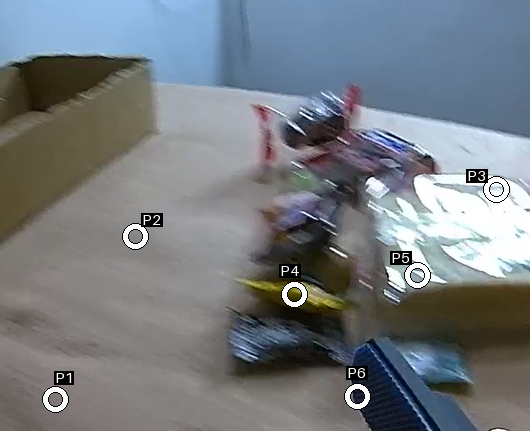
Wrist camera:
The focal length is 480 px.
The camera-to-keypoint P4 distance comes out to 208 mm.
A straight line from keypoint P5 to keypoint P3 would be 84 mm long.
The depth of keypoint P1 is 171 mm.
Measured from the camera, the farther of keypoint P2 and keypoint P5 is keypoint P2.
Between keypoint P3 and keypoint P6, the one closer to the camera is keypoint P6.
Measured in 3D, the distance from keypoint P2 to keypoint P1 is 122 mm.
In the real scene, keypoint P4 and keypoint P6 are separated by 95 mm, point to point.
